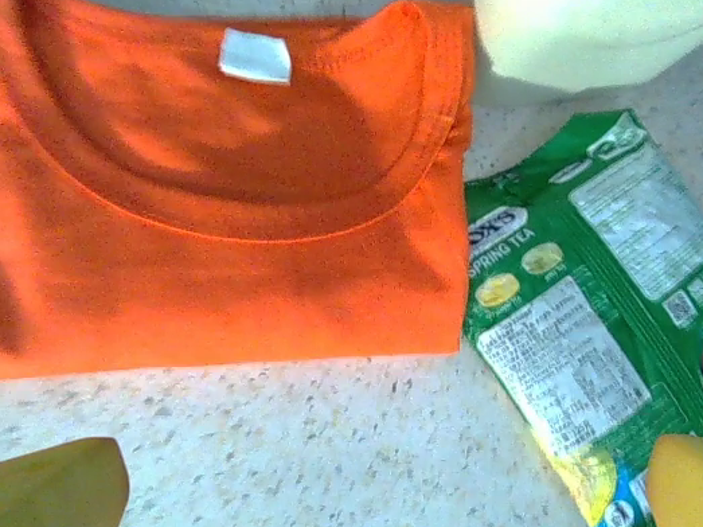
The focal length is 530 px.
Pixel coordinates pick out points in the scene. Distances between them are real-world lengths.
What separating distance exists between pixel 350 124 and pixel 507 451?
153 mm

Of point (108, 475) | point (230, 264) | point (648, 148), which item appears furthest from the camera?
point (648, 148)

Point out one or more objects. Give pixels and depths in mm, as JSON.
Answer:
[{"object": "green printed snack packet", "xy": [592, 346], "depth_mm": 209}, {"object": "bright orange short-sleeved t-shirt", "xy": [190, 237], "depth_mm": 195}]

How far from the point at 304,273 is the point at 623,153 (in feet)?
0.508

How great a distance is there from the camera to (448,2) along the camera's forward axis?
0.221 meters

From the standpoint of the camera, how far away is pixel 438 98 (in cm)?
20.4

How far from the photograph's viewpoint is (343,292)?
0.200 m

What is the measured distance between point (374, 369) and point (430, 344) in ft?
0.096

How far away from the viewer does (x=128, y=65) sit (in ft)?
0.661

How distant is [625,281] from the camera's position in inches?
8.48

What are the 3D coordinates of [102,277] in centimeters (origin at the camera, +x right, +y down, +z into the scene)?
(-8.9, 0.5, 19.2)

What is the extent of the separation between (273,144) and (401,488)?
14.9cm

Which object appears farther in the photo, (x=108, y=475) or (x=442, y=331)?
(x=442, y=331)

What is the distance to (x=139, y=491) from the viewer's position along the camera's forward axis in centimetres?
20.7

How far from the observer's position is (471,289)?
8.52 inches

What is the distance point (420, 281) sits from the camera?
203 millimetres

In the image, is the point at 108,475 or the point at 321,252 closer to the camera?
the point at 108,475

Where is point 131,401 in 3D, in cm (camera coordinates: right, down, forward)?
(-8.8, 5.5, 21.3)
